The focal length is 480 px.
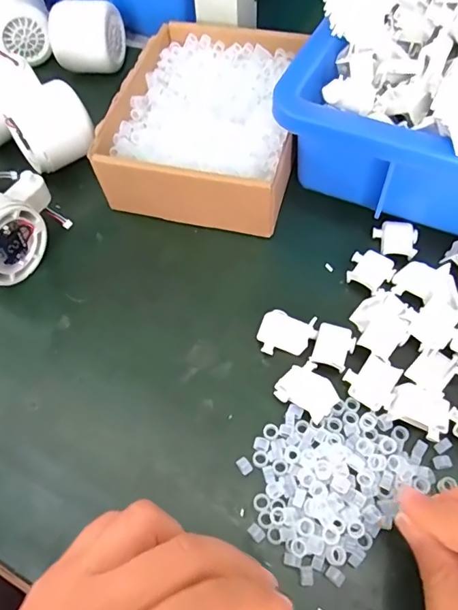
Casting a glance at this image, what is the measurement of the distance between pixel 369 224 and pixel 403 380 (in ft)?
0.406

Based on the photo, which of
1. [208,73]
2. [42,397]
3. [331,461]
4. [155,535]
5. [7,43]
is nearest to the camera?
[155,535]

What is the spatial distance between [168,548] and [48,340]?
0.176 m

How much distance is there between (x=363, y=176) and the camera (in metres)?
0.319

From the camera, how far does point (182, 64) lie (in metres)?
0.397

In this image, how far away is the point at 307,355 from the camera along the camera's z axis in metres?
0.292

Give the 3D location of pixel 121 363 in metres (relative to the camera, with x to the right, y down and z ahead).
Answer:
(-0.068, 0.037, 0.302)

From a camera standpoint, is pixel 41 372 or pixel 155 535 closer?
pixel 155 535

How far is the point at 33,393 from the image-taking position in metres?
0.294

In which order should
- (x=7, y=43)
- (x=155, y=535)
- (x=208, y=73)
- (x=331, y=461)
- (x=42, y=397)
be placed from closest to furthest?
1. (x=155, y=535)
2. (x=331, y=461)
3. (x=42, y=397)
4. (x=208, y=73)
5. (x=7, y=43)

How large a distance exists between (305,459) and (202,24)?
357mm

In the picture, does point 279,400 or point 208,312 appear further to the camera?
point 208,312

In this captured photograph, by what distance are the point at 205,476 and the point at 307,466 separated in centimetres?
5.7

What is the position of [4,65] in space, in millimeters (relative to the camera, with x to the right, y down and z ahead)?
(-176, -188, 375)

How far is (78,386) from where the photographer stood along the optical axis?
295 millimetres

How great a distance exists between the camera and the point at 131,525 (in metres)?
0.193

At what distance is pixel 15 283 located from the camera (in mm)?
333

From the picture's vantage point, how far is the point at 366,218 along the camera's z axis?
1.149 ft

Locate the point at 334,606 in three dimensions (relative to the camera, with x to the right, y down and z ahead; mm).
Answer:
(51, 146, 231)

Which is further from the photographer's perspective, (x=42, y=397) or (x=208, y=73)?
(x=208, y=73)

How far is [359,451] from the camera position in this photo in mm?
259

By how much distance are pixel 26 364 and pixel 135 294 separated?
83mm

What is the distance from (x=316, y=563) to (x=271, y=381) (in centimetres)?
9.9
